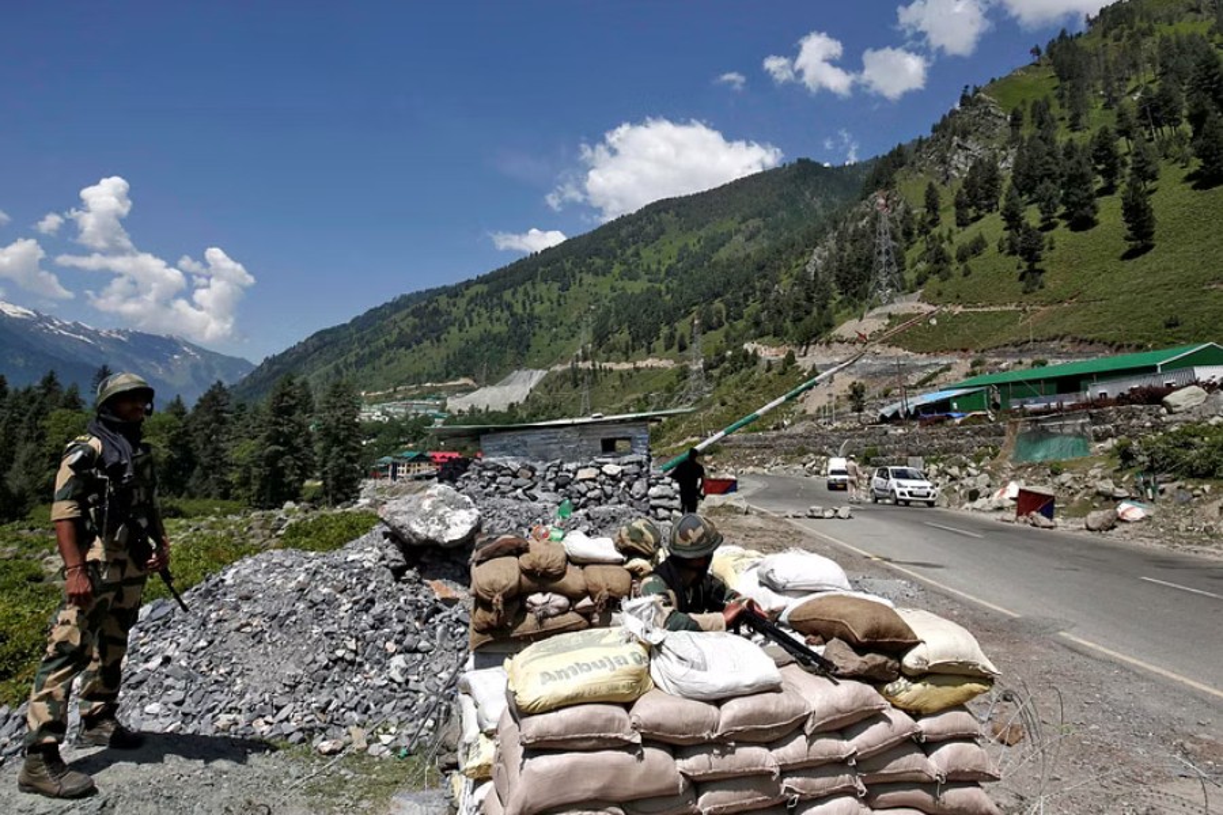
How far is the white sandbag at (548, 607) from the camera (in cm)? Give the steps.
Endpoints: (527, 608), (569, 599)
True span ≈ 37.1 cm
Apparent span = √((569 − 527)² + (608 − 599)²) = 43 px
Focal length ≈ 650 px
Distance from the camera = focal length × true span ÷ apparent span = 650 × 37.1 ÷ 43 = 560.8 cm
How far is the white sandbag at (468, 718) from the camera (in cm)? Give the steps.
Endpoints: (466, 694), (470, 743)
True span ≈ 33.3 cm
Apparent span = √((470 − 466)² + (743 − 694)²) = 49 px
Distance from the camera = focal length × true span ÷ apparent span = 650 × 33.3 ÷ 49 = 441.7 cm
